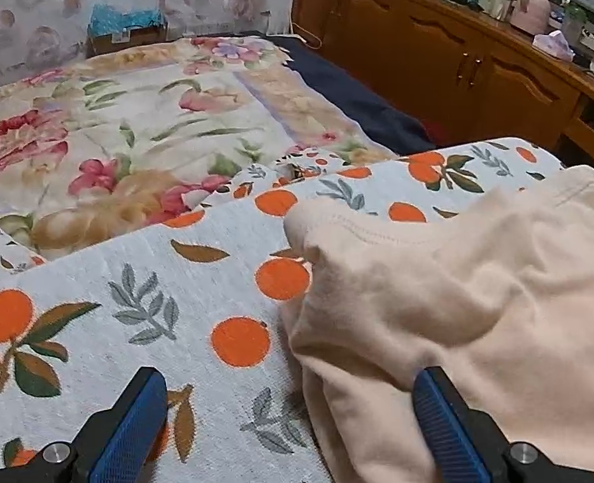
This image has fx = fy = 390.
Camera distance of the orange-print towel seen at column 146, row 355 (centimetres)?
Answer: Around 12.2 centimetres.
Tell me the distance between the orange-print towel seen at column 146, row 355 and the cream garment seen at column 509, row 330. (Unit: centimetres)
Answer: ~12.0 centimetres
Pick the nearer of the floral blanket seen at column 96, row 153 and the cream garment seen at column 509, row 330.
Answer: It looks like the cream garment is nearer.
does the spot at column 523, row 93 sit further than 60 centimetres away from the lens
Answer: yes
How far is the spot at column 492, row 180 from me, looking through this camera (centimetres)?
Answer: Estimated at 23.2 centimetres.
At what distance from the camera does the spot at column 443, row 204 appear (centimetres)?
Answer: It's about 20.2 centimetres away.
